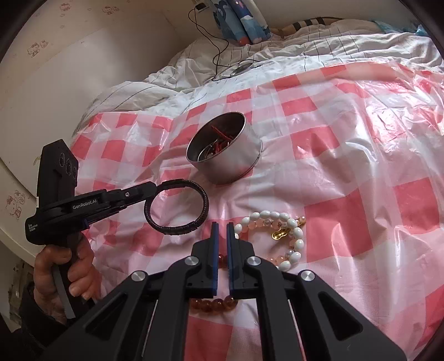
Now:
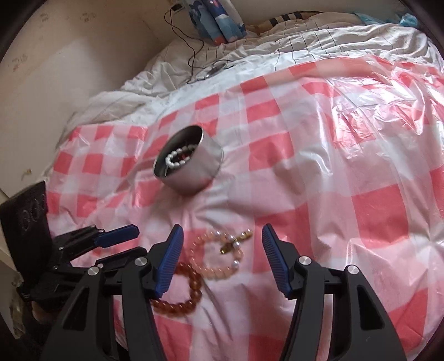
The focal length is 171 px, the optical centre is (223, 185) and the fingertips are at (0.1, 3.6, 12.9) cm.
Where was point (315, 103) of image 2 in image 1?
[351, 101]
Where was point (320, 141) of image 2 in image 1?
[363, 134]
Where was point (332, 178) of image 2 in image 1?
[379, 166]
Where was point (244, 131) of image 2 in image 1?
[282, 123]
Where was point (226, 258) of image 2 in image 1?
[279, 246]
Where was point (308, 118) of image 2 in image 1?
[348, 113]
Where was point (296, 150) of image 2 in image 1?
[341, 141]
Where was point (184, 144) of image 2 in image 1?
[222, 130]
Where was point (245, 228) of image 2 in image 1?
[296, 215]
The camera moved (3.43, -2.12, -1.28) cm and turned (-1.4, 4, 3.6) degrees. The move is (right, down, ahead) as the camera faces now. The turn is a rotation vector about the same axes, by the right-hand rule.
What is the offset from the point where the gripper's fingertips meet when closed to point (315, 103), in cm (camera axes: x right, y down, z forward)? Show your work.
Match in image 1: (351, 101)
Lens distortion: too large to triangulate
Depth by eye ≈ 19.6 cm
Right of the camera ≈ 13.1 cm
Down from the camera ≈ -11.7 cm
From the fingertips = (right, down, depth) − fingertips = (13.1, -11.7, 19.6) − (0.1, 3.6, 12.9) = (13.0, -15.3, 6.7) cm
Between the fingers? no
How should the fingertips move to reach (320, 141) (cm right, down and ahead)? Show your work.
Match in image 1: (363, 134)
Lens distortion: too large to triangulate
Depth by eye ≈ 15.2 cm
Right of the camera ≈ 10.1 cm
Down from the camera ≈ -4.6 cm
From the fingertips = (right, down, depth) − fingertips = (10.1, -4.6, 15.2) − (0.1, 3.6, 12.9) = (10.0, -8.2, 2.3) cm
Between the fingers? no
